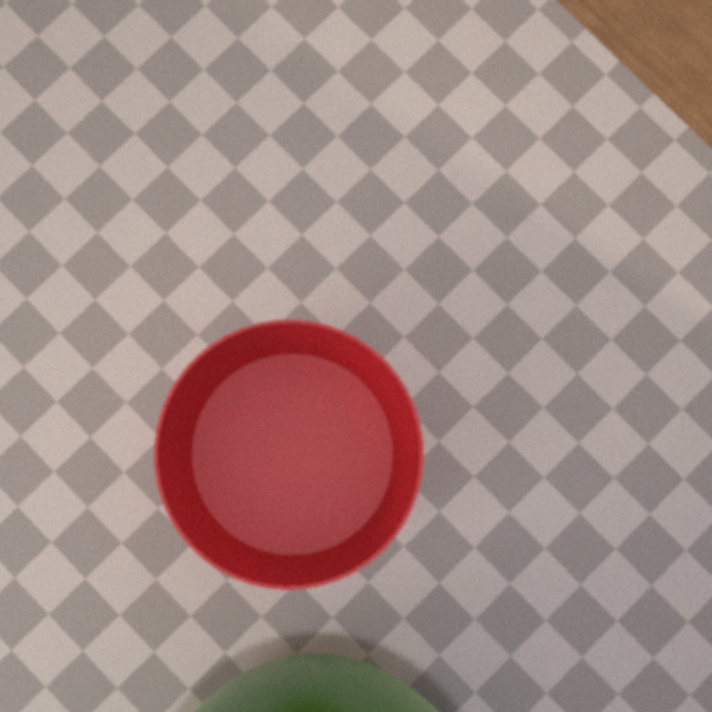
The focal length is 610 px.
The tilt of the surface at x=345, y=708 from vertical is 1°.
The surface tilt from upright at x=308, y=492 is 90°.
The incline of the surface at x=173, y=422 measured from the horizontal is 87°.
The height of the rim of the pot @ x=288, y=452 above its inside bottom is 2.2 in.
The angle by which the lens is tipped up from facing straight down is 10°.
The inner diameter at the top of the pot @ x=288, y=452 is 4.3 in.
